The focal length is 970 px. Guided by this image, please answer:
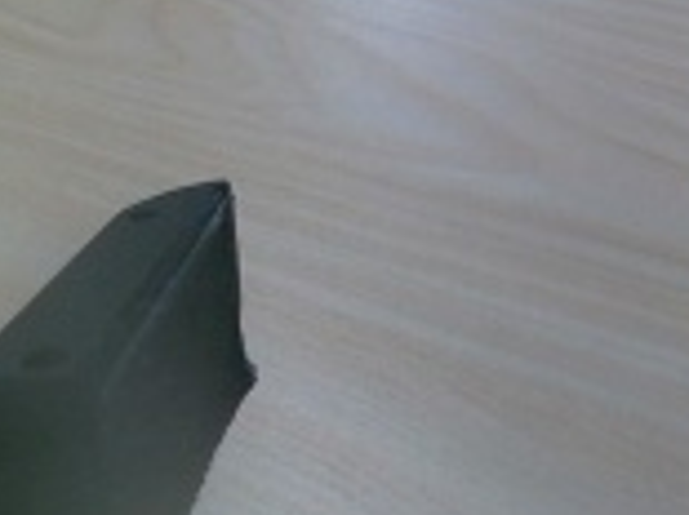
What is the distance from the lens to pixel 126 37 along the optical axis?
25.3 cm

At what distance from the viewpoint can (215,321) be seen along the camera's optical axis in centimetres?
9.5

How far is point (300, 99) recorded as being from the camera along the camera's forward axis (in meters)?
0.226

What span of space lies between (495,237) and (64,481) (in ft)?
0.428

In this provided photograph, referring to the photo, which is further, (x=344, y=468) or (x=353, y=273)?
(x=353, y=273)

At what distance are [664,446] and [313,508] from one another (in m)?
0.058

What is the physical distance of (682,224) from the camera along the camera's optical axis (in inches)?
7.28

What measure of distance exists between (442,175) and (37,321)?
13.6 cm

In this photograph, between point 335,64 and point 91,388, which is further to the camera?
point 335,64

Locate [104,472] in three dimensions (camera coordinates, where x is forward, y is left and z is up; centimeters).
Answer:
(7.1, 1.6, -1.5)

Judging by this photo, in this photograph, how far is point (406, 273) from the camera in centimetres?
18.9

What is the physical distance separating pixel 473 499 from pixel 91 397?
0.328ft

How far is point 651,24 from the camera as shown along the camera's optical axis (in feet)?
0.740

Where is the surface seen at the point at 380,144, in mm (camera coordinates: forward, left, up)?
(213, -8, 25)

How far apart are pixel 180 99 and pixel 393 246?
72mm

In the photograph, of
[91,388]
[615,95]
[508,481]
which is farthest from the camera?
[615,95]

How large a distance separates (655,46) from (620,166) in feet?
0.136

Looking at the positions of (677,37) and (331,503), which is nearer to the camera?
(331,503)

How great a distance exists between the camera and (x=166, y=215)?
93mm

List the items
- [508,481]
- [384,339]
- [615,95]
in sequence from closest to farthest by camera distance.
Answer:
[508,481]
[384,339]
[615,95]

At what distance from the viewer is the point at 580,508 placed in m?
0.153

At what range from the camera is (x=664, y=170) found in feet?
0.637

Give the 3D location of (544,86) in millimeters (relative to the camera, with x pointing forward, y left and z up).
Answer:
(216, -46, 39)
